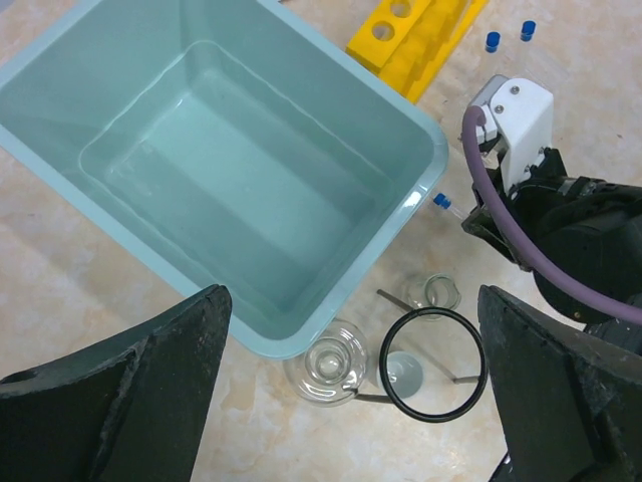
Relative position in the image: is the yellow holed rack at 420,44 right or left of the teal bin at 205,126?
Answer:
right
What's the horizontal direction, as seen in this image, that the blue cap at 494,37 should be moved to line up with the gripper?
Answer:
left
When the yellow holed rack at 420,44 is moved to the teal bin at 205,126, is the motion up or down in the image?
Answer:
down
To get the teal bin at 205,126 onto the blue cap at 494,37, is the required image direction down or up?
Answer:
up
